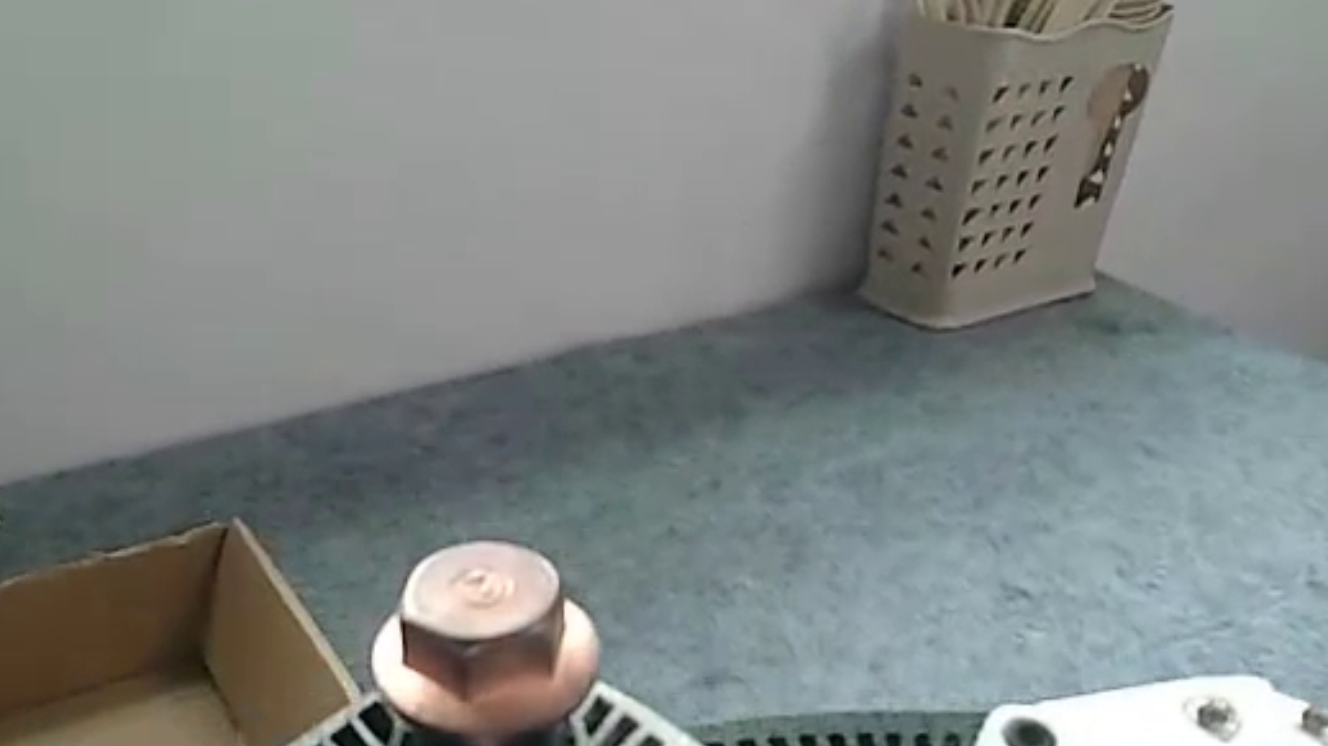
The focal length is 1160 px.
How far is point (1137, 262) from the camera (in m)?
0.809
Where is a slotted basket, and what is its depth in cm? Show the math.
Location: (1003, 157)
Edge pixels: (990, 317), (1034, 33)
Span in pixels = √((1034 - 990)² + (317 - 33)²) = 287 px
Actual span ≈ 15.4 cm
Depth = focal length × actual span / span in pixels = 1160 × 15.4 / 287 = 62.2 cm
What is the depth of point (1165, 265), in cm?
82.7
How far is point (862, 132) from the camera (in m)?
0.643
